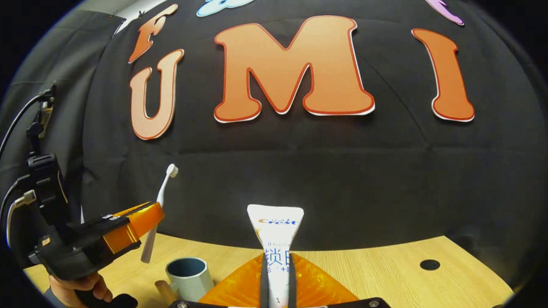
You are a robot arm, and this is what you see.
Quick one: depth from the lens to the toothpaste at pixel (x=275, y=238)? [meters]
Approx. 0.140 meters
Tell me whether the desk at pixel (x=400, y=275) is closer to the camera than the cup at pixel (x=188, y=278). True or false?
False
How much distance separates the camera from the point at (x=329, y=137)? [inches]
Approx. 15.4 inches
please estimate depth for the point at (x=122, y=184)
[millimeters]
Approx. 578 millimeters
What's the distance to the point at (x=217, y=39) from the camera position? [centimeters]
Approx. 43.5 centimeters
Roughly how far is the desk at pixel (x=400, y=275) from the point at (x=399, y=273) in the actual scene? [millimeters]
Approx. 8 millimeters
